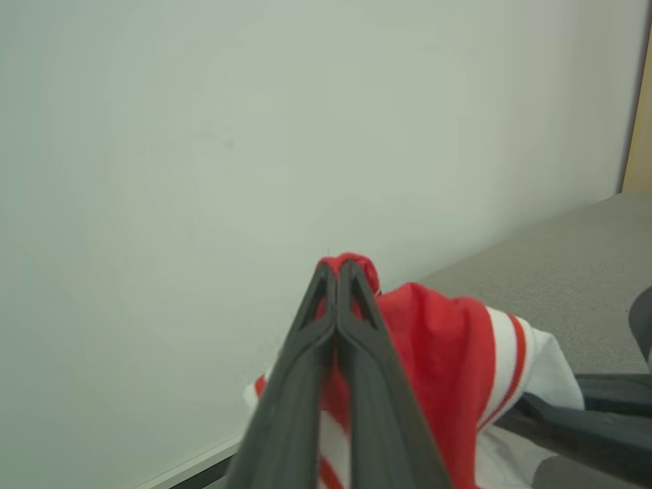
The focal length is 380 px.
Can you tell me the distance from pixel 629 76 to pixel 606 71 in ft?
0.332

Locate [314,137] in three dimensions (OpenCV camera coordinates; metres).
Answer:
(-0.019, -0.182, 0.647)

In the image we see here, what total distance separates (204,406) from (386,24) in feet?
2.446

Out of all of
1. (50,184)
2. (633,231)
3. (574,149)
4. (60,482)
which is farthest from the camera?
(574,149)

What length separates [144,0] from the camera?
1.539ft

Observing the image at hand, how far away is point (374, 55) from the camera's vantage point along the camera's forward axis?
67.0cm

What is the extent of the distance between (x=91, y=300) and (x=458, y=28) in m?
0.813

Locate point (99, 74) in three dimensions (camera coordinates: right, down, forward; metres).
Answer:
(-0.277, -0.208, 0.463)

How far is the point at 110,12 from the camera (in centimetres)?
45.3

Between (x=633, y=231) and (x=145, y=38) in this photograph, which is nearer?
(x=145, y=38)

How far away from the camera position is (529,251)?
29.30 inches

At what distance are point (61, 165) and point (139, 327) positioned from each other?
9.69 inches

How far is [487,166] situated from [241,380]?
0.749 meters

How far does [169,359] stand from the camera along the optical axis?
59.7 centimetres

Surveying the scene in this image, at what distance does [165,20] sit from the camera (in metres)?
0.487

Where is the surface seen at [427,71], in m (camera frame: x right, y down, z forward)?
(0.199, -0.339, 0.738)

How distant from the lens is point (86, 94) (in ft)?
1.513

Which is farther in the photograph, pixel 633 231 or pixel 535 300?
pixel 633 231

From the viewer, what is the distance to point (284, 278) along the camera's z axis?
67.9 centimetres

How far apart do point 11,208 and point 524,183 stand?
3.609 feet

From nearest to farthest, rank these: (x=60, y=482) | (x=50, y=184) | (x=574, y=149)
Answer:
(x=50, y=184)
(x=60, y=482)
(x=574, y=149)

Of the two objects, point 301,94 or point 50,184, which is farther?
point 301,94

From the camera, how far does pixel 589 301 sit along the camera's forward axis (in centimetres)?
54.7
